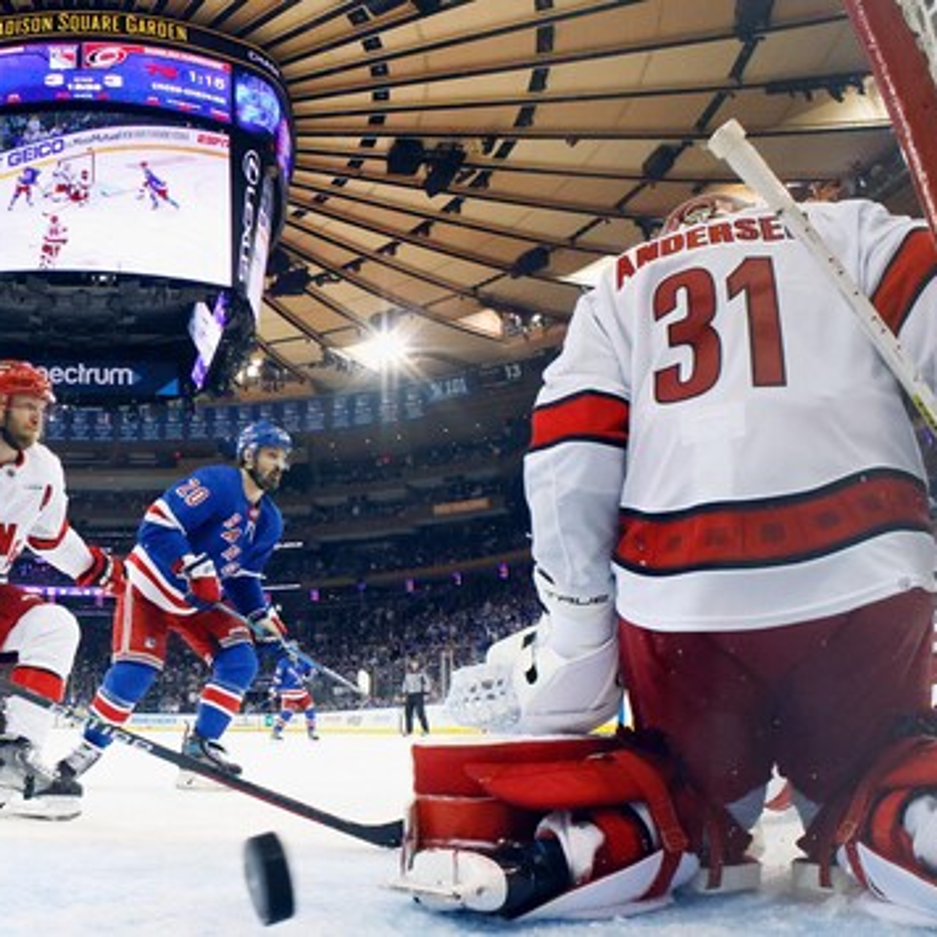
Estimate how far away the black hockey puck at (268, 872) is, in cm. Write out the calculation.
Opposite edges: (258, 834), (278, 924)
Actual size ≈ 13.0 cm
Apparent size = sqrt((278 - 258)^2 + (924 - 834)^2) = 92 px
Focal length ≈ 1090 px
Depth = focal length * actual size / apparent size = 1090 * 13.0 / 92 = 154.0 cm
